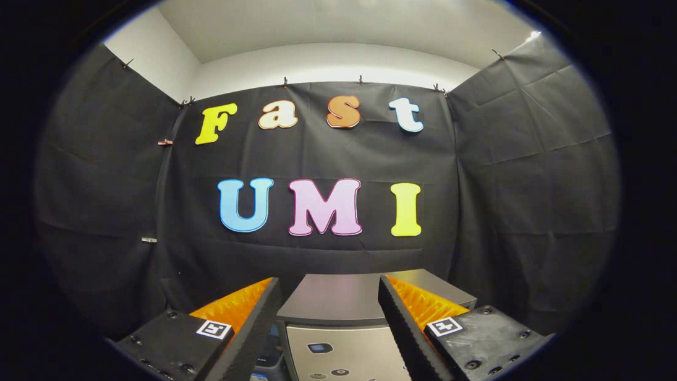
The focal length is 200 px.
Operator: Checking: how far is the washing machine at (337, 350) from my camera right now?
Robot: Around 288 millimeters.
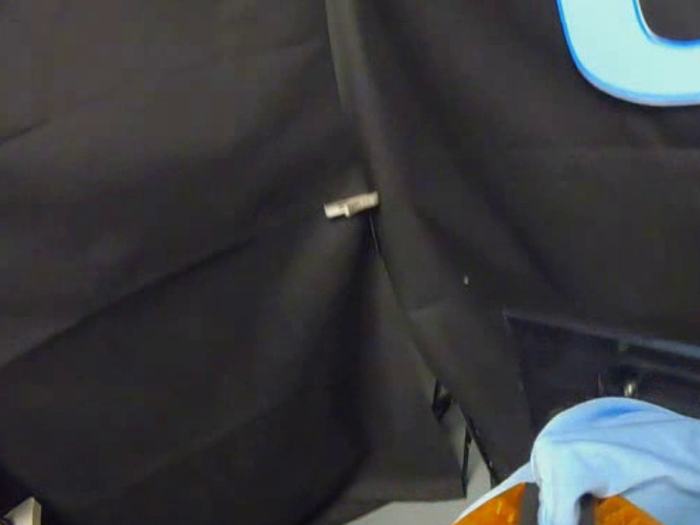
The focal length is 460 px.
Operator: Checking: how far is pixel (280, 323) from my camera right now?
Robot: Around 1010 millimeters.
